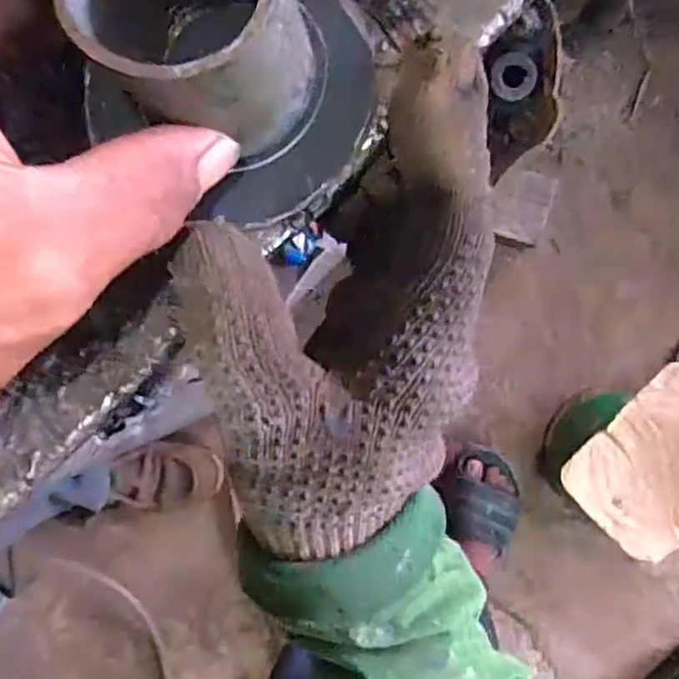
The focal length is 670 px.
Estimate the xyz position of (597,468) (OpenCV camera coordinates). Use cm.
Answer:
(33.6, 16.8, 87.0)

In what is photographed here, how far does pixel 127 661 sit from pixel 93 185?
3.956ft

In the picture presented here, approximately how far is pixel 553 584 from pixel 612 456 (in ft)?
1.022

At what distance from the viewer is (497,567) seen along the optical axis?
108.3 centimetres

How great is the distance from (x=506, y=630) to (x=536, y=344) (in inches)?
18.32

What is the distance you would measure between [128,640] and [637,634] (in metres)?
0.836

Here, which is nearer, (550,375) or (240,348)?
(240,348)

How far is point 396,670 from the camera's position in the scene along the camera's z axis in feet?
0.756

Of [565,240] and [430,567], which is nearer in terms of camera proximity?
[430,567]

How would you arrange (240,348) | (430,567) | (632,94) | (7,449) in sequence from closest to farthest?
1. (240,348)
2. (7,449)
3. (430,567)
4. (632,94)

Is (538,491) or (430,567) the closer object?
(430,567)

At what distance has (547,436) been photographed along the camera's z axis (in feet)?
3.500

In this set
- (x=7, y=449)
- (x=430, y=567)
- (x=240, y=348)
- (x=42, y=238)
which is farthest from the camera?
(x=430, y=567)

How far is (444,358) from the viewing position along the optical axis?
0.625ft

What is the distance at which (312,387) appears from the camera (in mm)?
191

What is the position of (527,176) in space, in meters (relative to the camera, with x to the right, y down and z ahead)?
(0.263, -0.228, 0.931)

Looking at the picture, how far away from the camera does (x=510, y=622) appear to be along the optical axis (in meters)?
1.080

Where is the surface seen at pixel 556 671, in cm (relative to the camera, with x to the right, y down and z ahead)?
(34.6, 52.9, 106.4)

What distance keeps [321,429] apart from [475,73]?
0.105 meters

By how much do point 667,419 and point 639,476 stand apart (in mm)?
82

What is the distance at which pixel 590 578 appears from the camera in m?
1.058

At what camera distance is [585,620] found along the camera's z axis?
3.470ft

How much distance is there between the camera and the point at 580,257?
3.456 feet
